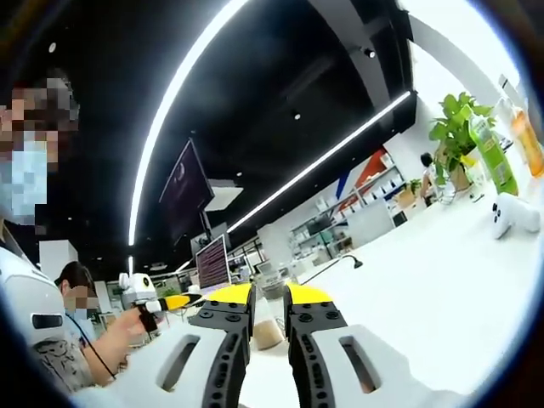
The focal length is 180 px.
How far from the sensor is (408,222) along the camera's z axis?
844 mm

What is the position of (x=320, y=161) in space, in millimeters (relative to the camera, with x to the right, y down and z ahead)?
(1104, -938, 3799)

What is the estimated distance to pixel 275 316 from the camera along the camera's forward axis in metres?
0.214

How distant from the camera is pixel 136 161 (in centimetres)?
222.0

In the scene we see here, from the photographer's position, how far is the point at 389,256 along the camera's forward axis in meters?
0.464

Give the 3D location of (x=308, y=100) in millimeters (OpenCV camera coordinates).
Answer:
(649, -1720, 2605)

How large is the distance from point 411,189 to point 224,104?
320.2 centimetres

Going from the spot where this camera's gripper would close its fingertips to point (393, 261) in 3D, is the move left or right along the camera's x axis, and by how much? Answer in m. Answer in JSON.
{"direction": "right", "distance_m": 0.333}

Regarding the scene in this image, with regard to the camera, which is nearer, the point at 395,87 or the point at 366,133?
the point at 395,87

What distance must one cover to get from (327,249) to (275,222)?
239.2 centimetres

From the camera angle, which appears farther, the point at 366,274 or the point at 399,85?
the point at 399,85

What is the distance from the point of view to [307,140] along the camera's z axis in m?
3.562

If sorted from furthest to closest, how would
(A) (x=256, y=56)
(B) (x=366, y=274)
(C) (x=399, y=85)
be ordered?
1. (C) (x=399, y=85)
2. (A) (x=256, y=56)
3. (B) (x=366, y=274)

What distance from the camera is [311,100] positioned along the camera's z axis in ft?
8.603

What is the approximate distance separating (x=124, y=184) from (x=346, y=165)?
5671mm

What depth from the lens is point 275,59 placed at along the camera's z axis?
5.807 ft

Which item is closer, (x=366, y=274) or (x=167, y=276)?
(x=366, y=274)

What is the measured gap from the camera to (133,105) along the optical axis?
1.486 metres

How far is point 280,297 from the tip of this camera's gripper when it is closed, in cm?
11.5

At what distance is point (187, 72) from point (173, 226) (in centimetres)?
131.0

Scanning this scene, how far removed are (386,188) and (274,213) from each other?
138.47 inches

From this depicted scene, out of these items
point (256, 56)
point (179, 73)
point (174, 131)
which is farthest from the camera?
point (174, 131)

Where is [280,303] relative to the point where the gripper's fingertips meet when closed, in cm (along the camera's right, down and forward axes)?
(0.2, 7.9, 8.7)

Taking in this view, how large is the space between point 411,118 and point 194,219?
19.585ft

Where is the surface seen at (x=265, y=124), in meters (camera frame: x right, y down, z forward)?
(-0.078, -1.334, 2.830)

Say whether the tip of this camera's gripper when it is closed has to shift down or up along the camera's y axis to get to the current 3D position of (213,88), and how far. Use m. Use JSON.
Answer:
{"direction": "up", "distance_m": 1.541}

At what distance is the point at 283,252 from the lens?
5.483 meters
